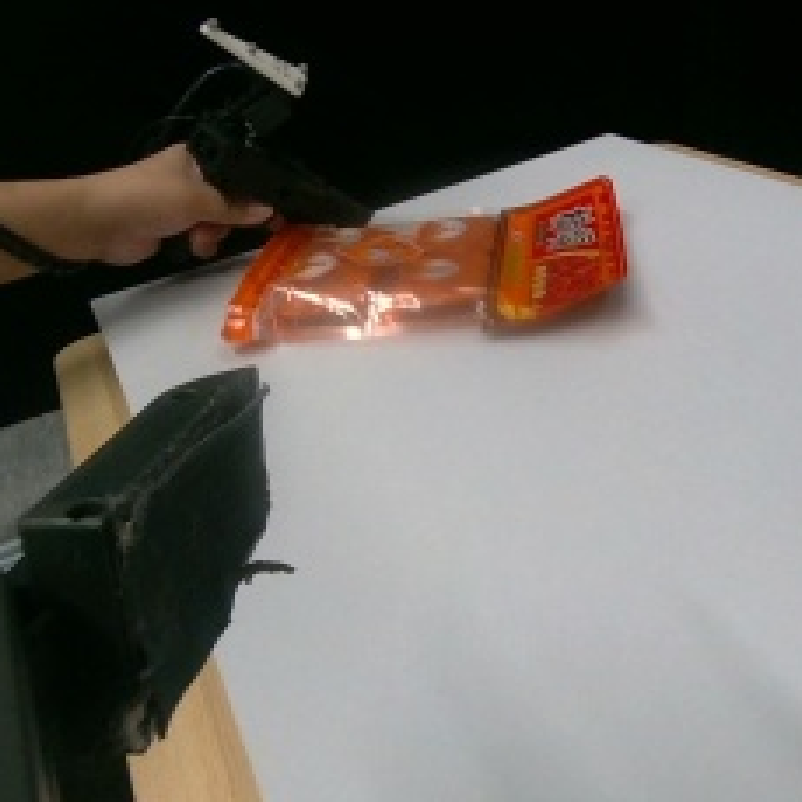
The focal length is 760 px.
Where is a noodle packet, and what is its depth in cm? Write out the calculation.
Pixel: (351, 285)
Edges: (228, 302), (622, 241)
Span in the image = sqrt((622 - 228)^2 + (302 - 241)^2) = 399 px
Actual span: about 26.2 cm
Distance from the camera = focal length * actual span / span in the image = 760 * 26.2 / 399 = 49.9 cm
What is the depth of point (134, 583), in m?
0.066
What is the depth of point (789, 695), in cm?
24.1
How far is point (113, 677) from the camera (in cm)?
6.7
